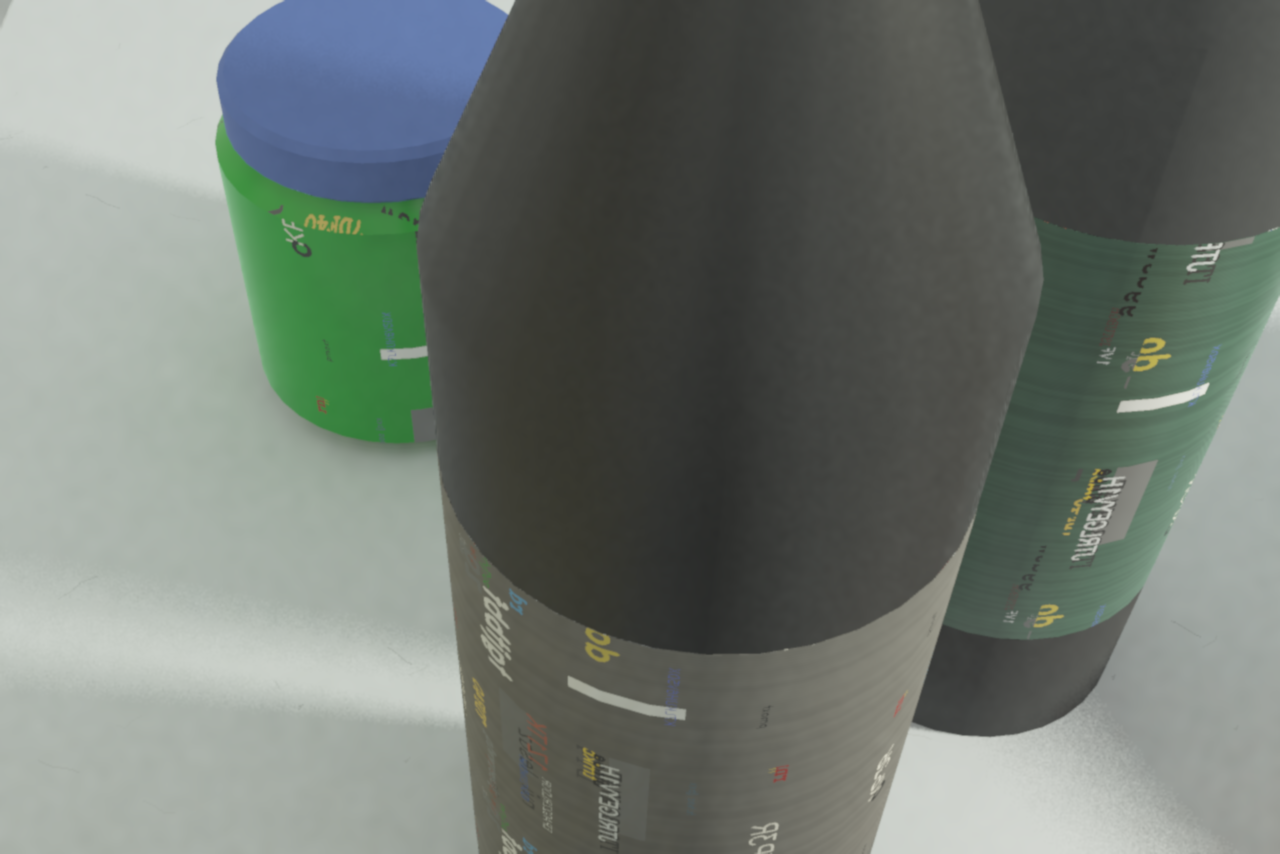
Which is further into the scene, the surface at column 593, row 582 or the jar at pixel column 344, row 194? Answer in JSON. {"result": "jar at pixel column 344, row 194"}
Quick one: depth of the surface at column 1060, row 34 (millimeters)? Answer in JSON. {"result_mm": 219}
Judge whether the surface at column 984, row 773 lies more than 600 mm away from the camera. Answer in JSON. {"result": false}
